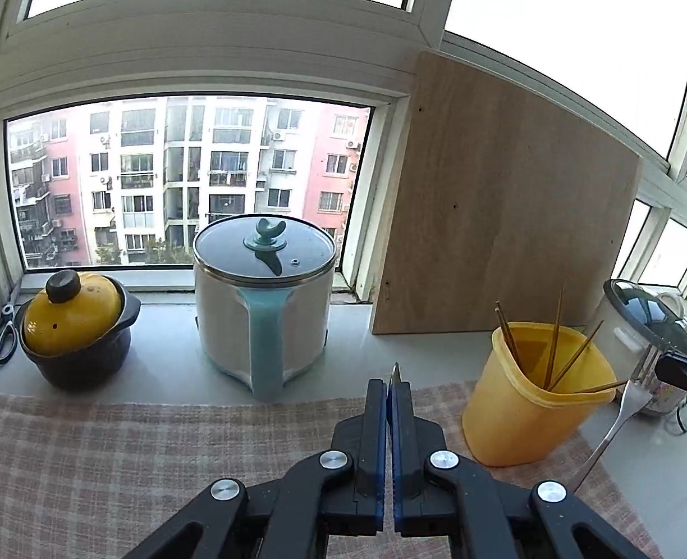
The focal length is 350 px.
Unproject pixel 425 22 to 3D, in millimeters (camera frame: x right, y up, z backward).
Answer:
(96, 353, -366)

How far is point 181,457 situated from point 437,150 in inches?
18.66

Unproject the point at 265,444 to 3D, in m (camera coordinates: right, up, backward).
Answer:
(-0.087, -0.170, -0.328)

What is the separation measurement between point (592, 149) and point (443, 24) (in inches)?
13.51

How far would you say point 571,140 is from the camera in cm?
45.4

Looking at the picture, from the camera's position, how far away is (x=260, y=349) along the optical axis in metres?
0.311

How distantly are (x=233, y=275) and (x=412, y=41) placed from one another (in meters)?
0.372

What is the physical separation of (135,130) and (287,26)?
267mm

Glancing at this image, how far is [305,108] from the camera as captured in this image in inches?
18.45

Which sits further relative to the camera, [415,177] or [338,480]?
[415,177]

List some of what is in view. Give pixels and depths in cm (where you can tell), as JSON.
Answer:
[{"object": "fork", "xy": [630, 401], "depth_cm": 16.8}, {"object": "yellow-lidded pot", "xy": [74, 336]}]

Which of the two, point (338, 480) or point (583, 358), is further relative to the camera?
point (583, 358)

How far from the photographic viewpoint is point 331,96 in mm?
435

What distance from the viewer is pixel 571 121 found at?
440 millimetres

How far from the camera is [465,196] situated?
46.1 cm

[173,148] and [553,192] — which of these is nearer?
[173,148]

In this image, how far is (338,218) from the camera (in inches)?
22.78

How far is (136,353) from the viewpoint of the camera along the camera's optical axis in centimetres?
40.2
